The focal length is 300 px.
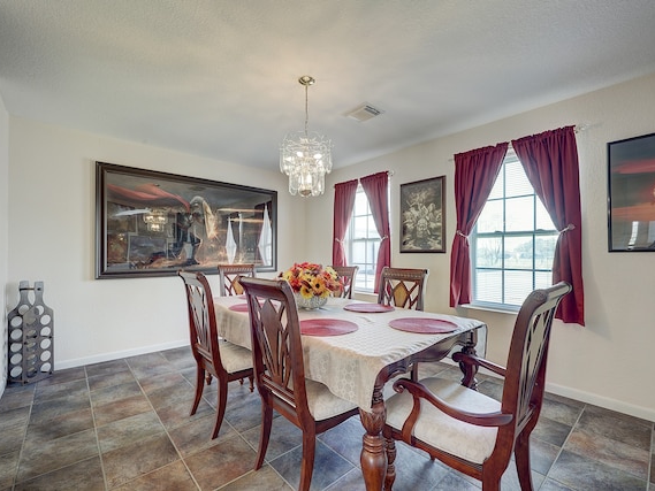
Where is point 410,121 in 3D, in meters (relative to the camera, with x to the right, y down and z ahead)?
(0.83, -1.26, 3.10)

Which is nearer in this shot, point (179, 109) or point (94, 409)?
point (94, 409)

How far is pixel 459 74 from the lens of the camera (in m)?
2.28

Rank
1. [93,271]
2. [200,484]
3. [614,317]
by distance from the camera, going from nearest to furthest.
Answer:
[200,484]
[614,317]
[93,271]

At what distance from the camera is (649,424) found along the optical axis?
2.20 meters

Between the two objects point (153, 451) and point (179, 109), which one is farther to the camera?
point (179, 109)

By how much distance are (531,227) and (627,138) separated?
0.91 meters

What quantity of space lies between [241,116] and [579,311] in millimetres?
3417

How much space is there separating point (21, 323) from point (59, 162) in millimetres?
1634

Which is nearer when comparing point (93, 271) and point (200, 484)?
point (200, 484)

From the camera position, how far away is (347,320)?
1991 mm

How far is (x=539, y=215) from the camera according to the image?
2.87 metres

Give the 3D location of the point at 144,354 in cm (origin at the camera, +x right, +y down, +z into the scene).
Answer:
(-217, 129, 354)

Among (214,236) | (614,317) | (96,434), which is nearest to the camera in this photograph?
(96,434)

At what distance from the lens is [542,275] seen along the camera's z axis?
9.32 feet

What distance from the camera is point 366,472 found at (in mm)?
1292

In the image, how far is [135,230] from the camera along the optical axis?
3.49m

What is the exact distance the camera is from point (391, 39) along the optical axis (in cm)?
189

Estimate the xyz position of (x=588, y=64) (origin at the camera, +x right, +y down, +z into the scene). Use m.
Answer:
(1.83, -1.27, 2.19)

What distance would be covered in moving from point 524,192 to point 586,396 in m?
1.80

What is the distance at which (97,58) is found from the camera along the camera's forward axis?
2.02m

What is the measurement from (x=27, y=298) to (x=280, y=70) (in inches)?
123

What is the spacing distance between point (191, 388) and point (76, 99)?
272cm
